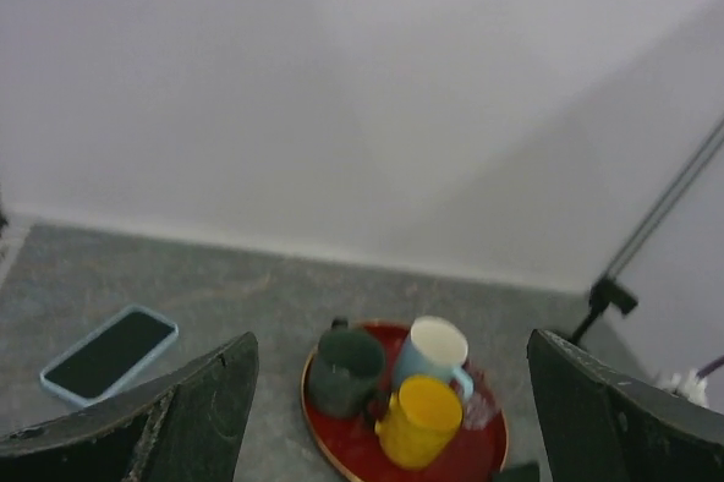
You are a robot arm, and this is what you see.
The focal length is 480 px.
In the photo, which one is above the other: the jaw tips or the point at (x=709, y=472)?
The jaw tips
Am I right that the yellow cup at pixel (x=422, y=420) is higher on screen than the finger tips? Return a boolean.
False
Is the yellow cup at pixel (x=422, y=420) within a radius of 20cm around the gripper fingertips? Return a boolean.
False
